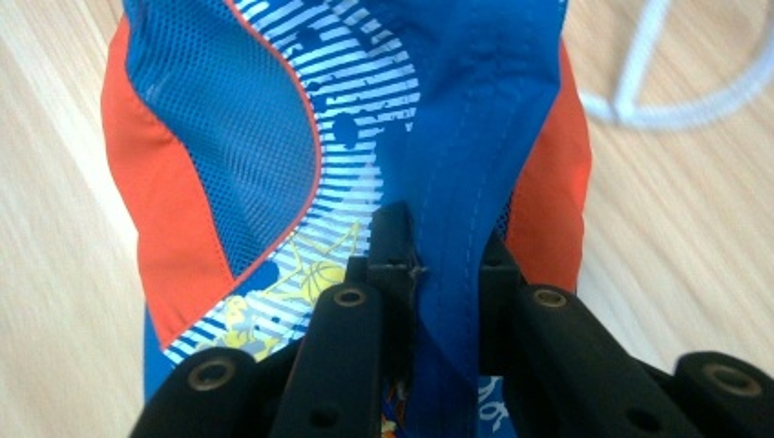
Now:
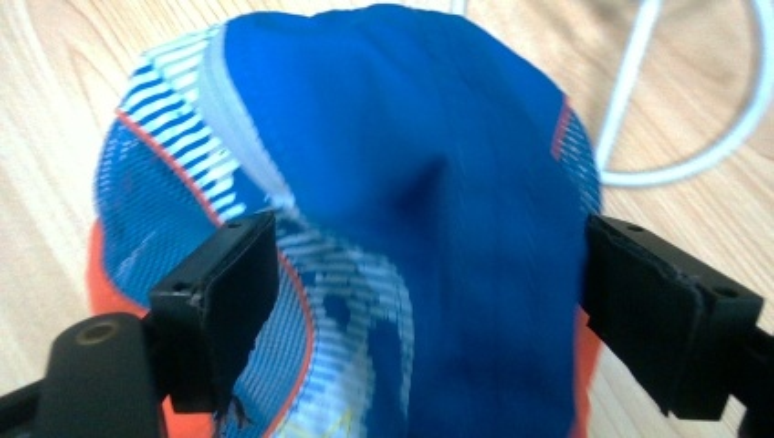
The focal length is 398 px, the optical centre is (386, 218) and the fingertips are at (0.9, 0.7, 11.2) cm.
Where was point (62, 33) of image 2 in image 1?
out of view
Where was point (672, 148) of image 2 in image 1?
[687, 86]
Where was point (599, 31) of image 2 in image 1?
out of view
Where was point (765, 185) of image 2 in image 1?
out of view
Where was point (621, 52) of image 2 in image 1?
[644, 0]
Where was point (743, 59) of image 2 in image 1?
[760, 9]
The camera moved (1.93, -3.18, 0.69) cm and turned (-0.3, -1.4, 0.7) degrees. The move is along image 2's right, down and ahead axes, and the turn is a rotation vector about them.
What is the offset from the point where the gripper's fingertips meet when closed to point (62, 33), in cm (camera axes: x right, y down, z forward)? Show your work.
Same point in image 1: out of view, so can't triangulate
Estimated depth ~ 16.9 cm
Right of the camera = (x - centre x) * depth / focal length = (62 - 386) * 16.9 / 398 = -13.8 cm
Down from the camera = (y - centre y) * depth / focal length = (33 - 218) * 16.9 / 398 = -7.9 cm
From the fingertips = (right, down, depth) - fingertips = (-13.8, -7.9, 16.9) - (0.9, 0.7, 11.2) = (-14.7, -8.6, 5.7) cm
If I closed now, would that point be between the fingertips? no
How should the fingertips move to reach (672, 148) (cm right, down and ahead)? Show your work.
Same point in image 1: (687, 86)
Lens distortion: small
With the camera's turn undone = (687, 86) rotated by (0.3, 1.4, -0.7) degrees = (701, 77)
Disparity in y = 77 - 148 = -71 px
Pixels from centre = 77 - 218 = -141 px
Depth = (focal length * move down - pixels from centre * move ahead) / disparity = (398 * (-3.18) - (-141) * 0.69) / (-71) = (-1265.64 - (-97.29)) / (-71) = -1168.35 / (-71) = 16.5 cm
Right of the camera = (x - centre x) * depth / focal length = (672 - 386) * 16.5 / 398 = 11.9 cm
Down from the camera = (y - centre y) * depth / focal length = (148 - 218) * 16.5 / 398 = -2.9 cm
From the fingertips = (right, down, depth) - fingertips = (11.9, -2.9, 16.5) - (0.9, 0.7, 11.2) = (11.0, -3.6, 5.3) cm
If I closed now, would that point be between the fingertips? no
